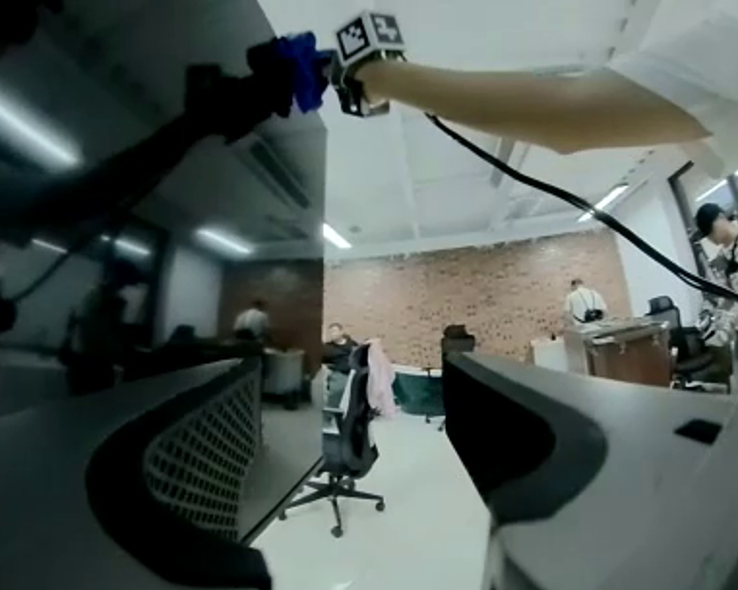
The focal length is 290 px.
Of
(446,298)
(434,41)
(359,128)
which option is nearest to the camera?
(434,41)

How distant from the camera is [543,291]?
4268mm

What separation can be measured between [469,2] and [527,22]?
423 mm

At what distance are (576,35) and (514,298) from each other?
145.87 inches

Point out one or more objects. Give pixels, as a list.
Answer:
- desk [624, 351]

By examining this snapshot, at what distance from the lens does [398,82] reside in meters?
0.320

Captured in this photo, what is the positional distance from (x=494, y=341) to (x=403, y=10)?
4.299 meters

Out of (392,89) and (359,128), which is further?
(359,128)

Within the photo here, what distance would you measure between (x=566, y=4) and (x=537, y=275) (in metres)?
3.903

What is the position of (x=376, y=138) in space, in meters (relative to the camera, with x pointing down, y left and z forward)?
(-1.375, -0.077, 2.327)

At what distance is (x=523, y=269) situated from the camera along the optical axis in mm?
4383

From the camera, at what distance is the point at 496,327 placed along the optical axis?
4368 millimetres

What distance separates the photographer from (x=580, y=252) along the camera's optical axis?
4195 millimetres

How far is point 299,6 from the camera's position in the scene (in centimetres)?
103.7

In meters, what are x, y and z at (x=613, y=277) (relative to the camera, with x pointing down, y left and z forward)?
(-0.051, -3.890, 4.005)

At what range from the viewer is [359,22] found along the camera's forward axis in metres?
0.278

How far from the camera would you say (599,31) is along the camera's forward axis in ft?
3.637

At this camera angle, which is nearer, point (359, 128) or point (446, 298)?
point (359, 128)
